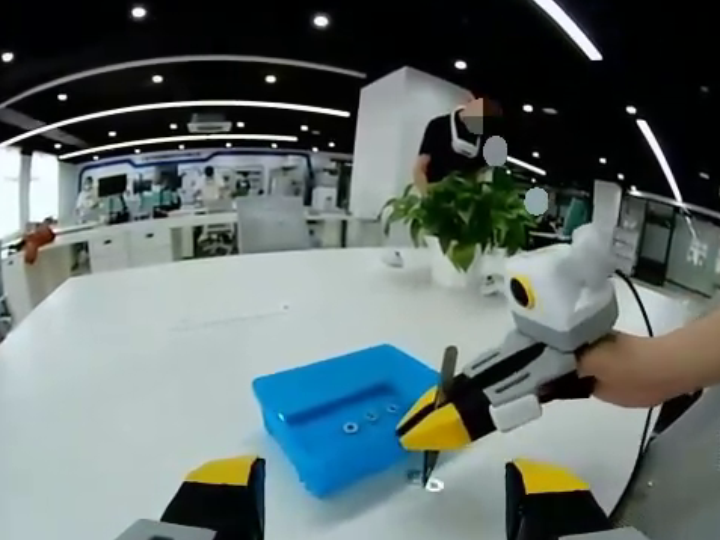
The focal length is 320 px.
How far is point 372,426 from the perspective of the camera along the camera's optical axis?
289mm

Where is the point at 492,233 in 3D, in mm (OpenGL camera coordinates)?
(314, 94, -713)

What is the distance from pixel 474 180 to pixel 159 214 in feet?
17.174

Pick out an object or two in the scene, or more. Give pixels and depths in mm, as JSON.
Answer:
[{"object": "person", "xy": [449, 148], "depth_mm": 1636}]

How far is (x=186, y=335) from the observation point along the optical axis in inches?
18.23

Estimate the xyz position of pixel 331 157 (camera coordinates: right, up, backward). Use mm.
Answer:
(-515, 1944, -5261)

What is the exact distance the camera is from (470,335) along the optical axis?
527 millimetres

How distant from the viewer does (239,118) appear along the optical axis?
15.591 feet

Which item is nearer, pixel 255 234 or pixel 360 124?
pixel 255 234

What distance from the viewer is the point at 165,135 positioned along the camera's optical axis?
4440mm

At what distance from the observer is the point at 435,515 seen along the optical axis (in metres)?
0.186

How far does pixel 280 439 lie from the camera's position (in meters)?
0.240

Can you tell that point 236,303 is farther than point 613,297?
Yes

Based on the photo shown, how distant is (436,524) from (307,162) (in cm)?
552.5

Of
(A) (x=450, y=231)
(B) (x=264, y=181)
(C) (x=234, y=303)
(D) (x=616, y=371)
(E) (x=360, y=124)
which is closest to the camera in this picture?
(D) (x=616, y=371)

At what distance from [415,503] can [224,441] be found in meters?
0.185

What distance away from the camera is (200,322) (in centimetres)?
51.9

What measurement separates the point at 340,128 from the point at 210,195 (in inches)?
95.79
